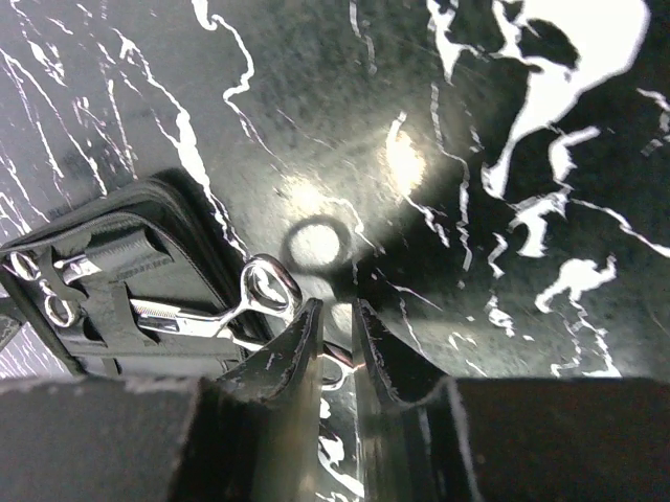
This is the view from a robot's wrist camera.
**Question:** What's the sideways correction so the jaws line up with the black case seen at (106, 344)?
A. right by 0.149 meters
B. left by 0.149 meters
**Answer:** B

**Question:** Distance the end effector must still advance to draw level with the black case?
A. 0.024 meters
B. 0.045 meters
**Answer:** B

